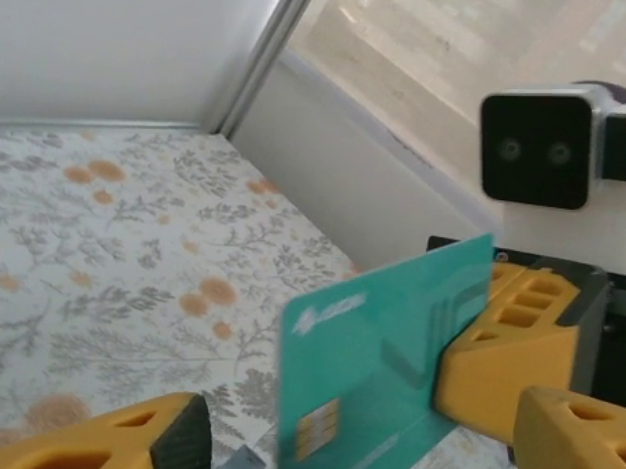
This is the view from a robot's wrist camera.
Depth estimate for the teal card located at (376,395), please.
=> About 110 millimeters.
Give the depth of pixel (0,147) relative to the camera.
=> About 571 millimeters.
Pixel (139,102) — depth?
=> About 796 millimeters.
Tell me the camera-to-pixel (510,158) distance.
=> About 196 millimeters.
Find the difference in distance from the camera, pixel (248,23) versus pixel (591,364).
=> About 688 millimeters.
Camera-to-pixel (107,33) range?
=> About 679 millimeters.
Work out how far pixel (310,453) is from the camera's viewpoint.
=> About 96 millimeters.
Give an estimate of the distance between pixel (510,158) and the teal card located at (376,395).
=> About 122 millimeters.
